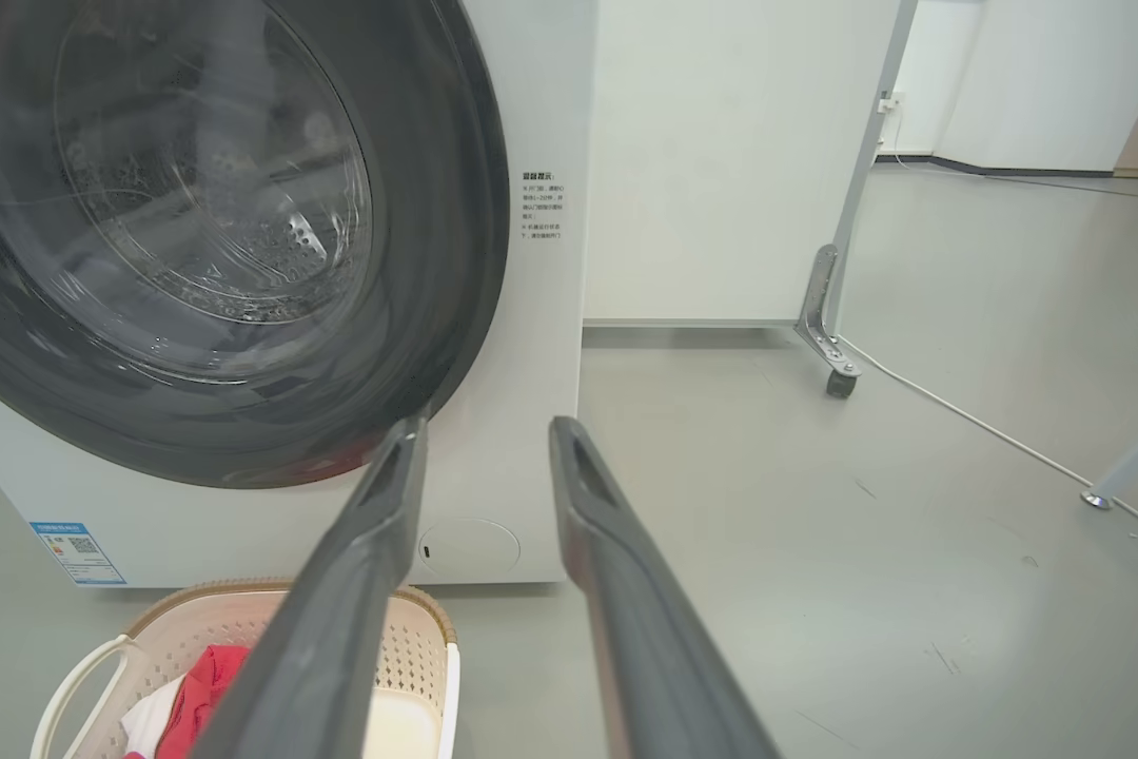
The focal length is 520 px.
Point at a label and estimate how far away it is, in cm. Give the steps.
Location: (541, 191)
Edges: (543, 172), (543, 240)
Span in the image = 240 - 172 = 68 px
Physical span ≈ 4.7 cm
Depth = focal length × physical span / span in the image = 520 × 4.7 / 68 = 35.9 cm
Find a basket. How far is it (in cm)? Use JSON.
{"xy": [213, 615], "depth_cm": 48.7}
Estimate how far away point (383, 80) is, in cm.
32.4
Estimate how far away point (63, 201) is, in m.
0.406
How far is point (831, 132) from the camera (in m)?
0.863
